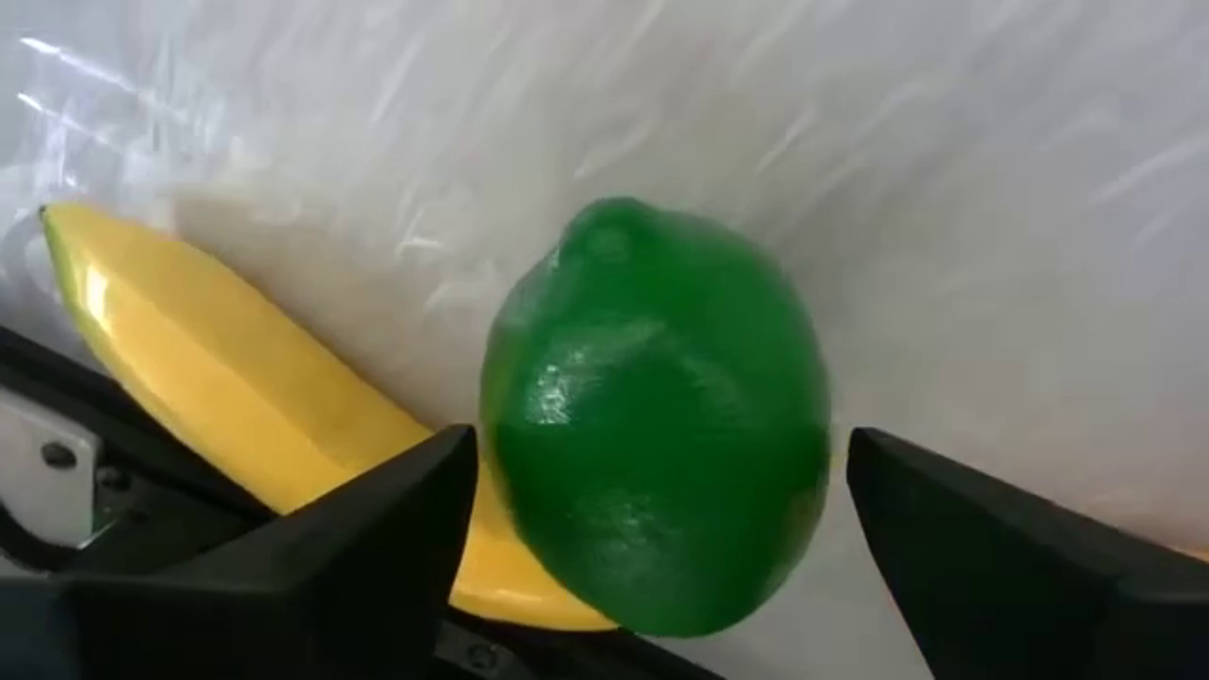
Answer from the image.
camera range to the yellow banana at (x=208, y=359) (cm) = 14
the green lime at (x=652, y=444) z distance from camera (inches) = 4
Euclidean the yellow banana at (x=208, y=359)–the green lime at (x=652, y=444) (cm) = 11
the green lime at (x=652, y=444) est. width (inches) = 3
